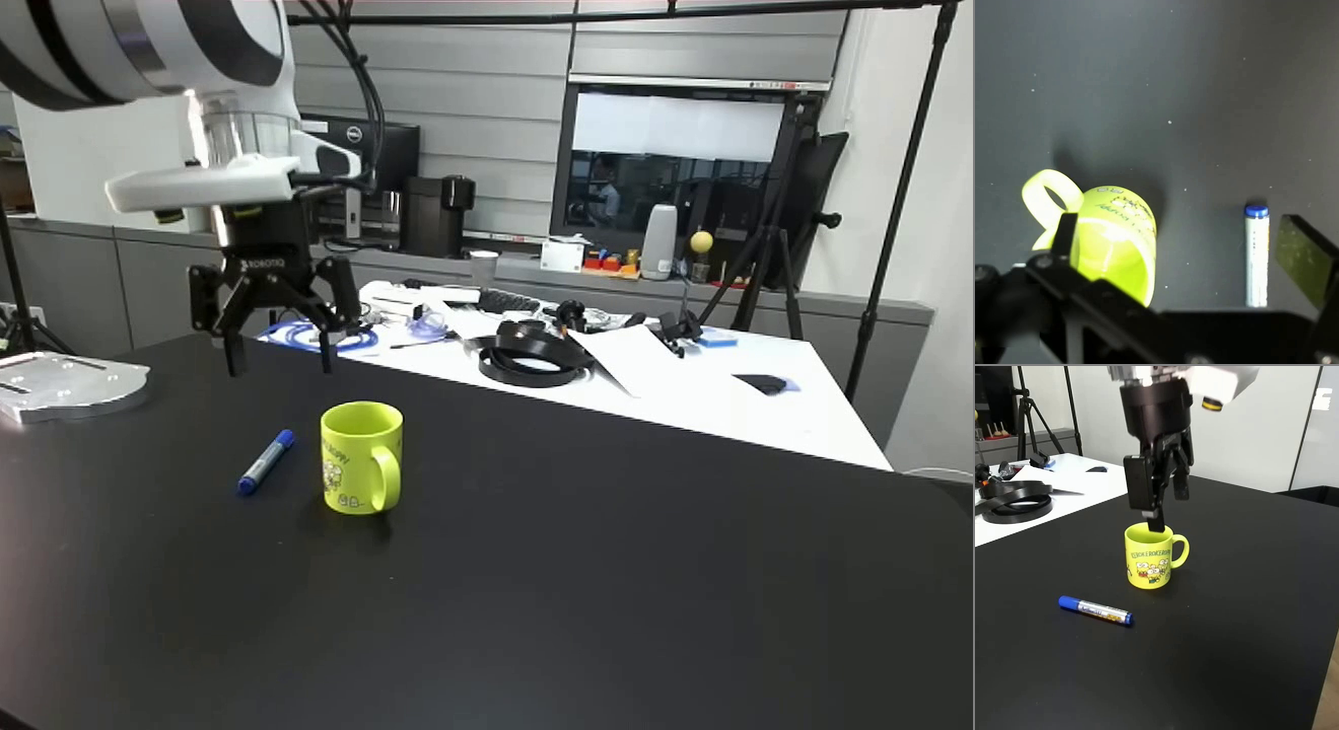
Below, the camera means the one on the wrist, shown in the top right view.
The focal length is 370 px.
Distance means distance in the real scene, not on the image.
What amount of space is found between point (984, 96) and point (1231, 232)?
9.71 inches

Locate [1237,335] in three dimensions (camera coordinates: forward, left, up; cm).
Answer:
(9.0, -1.9, -3.6)

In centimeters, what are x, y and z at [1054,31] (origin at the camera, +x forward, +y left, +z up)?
(29.7, 8.4, 12.4)

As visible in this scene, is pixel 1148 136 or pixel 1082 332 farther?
pixel 1148 136

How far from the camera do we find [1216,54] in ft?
0.988

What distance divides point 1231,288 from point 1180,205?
0.296 feet

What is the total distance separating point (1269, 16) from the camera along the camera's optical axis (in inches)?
11.60

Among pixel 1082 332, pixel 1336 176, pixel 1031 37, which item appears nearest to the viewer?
pixel 1082 332

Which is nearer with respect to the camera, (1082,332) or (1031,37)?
(1082,332)

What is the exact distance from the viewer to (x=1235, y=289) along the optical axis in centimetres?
34.5

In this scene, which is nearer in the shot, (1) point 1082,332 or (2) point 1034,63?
(1) point 1082,332

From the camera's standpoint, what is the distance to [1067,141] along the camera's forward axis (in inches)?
12.51

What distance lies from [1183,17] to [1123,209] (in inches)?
6.15

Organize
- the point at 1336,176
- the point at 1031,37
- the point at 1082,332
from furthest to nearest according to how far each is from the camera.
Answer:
the point at 1336,176 > the point at 1031,37 > the point at 1082,332

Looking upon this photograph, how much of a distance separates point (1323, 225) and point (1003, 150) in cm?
28.4

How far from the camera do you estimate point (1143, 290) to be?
0.254m

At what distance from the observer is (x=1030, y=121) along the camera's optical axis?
314 millimetres

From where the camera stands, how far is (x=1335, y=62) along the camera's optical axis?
0.992ft

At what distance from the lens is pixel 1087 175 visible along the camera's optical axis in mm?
324

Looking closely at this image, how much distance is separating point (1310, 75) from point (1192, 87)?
0.089 metres

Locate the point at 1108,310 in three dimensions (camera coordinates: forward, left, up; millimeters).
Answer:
(85, 11, -30)

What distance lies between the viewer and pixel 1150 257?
0.804 ft

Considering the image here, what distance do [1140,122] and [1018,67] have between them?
0.114 m
